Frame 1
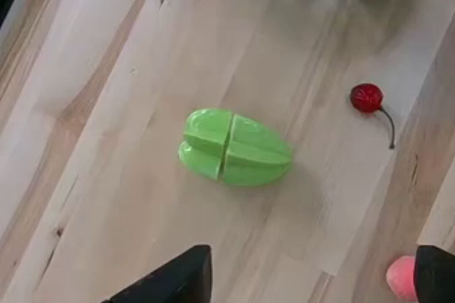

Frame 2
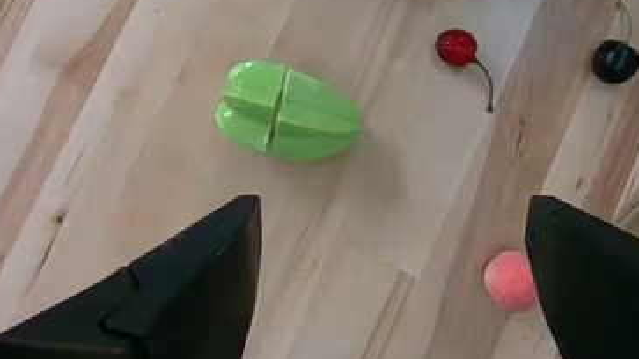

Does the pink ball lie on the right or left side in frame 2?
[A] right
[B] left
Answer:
A
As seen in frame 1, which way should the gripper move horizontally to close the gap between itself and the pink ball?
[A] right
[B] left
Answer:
A
